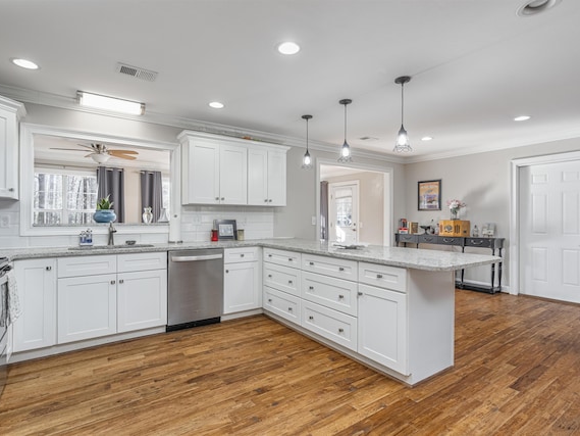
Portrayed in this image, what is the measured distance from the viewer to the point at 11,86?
3036 mm

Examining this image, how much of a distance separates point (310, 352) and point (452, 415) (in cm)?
123

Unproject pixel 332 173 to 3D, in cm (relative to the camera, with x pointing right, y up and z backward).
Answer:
(105, 110, -810)

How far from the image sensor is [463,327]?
3593 millimetres

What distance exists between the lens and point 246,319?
393 centimetres

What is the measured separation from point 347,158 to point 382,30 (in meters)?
1.46

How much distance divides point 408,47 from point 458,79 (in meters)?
0.81

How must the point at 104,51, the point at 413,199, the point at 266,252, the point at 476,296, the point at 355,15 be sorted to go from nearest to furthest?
the point at 355,15 → the point at 104,51 → the point at 266,252 → the point at 476,296 → the point at 413,199

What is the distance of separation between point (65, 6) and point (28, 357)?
9.04 feet

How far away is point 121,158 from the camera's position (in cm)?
398

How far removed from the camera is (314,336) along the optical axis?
3.24 metres

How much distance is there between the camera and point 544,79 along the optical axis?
9.36 ft

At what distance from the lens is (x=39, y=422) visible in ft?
6.34

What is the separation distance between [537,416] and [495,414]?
0.24 m

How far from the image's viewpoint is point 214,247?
366 centimetres

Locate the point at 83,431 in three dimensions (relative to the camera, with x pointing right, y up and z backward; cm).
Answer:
(-118, -121, -185)

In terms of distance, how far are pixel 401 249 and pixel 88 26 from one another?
9.79 feet

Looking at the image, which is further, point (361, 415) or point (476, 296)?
point (476, 296)

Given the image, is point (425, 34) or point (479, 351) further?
point (479, 351)

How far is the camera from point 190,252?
3.53 m

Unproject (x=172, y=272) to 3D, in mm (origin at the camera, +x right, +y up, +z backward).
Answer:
(-1233, -567, -3429)

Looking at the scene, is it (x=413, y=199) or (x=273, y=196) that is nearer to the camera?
(x=273, y=196)

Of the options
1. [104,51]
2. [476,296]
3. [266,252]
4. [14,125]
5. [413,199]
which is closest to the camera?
[104,51]
